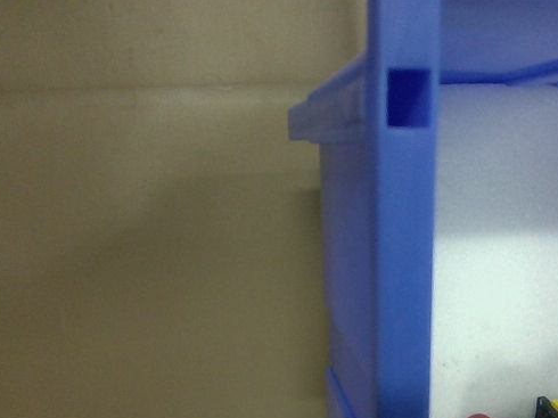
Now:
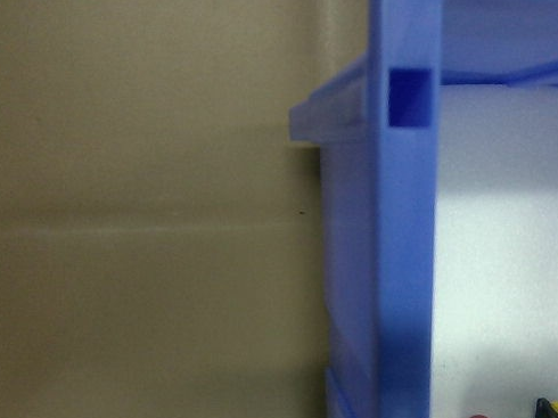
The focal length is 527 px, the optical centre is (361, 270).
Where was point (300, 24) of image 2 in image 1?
out of view
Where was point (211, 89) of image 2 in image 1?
out of view
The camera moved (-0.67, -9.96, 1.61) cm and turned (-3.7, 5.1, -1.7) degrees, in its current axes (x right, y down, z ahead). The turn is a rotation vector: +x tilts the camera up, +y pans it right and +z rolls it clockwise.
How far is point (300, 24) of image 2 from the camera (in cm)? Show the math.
Match in image 1: out of view, so can't triangulate
Depth ≈ 23.5 cm
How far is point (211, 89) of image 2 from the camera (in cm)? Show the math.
Match in image 1: out of view, so can't triangulate
Depth ≈ 23.4 cm
